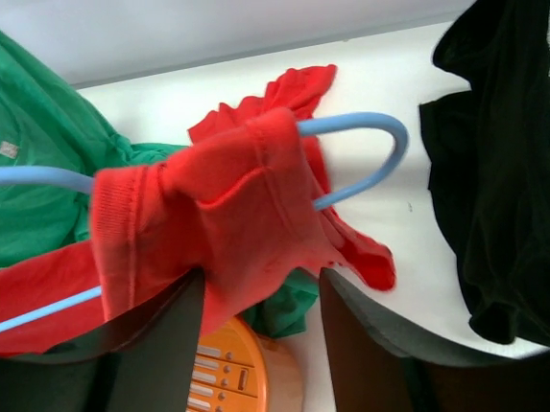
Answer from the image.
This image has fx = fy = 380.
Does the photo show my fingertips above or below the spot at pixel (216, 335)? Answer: above
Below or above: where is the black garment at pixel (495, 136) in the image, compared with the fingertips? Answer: above
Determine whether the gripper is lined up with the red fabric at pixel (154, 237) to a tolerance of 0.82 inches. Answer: no
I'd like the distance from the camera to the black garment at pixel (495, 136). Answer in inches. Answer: 11.6 inches
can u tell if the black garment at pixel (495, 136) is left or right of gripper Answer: right
